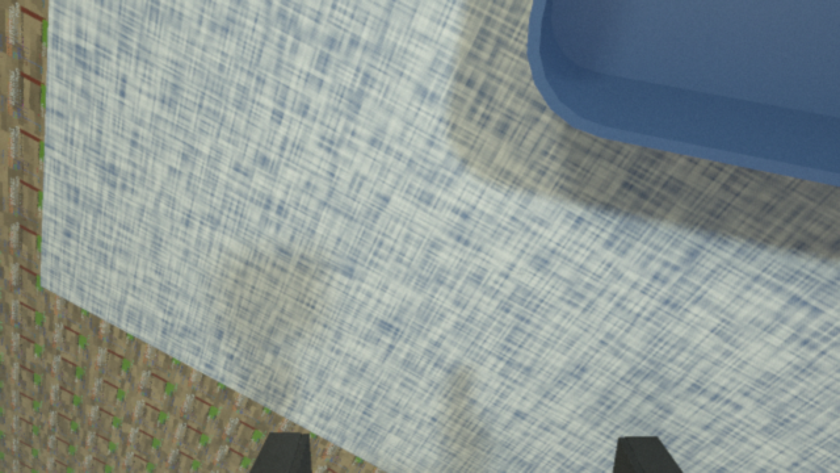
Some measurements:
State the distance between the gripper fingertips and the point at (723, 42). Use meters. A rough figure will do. 0.17 m
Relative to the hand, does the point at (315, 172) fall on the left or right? left
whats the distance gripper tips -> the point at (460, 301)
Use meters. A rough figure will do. 0.16 m
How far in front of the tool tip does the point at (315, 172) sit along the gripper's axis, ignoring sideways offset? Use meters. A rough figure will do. 0.16 m
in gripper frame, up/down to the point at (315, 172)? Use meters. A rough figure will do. up by 0.03 m
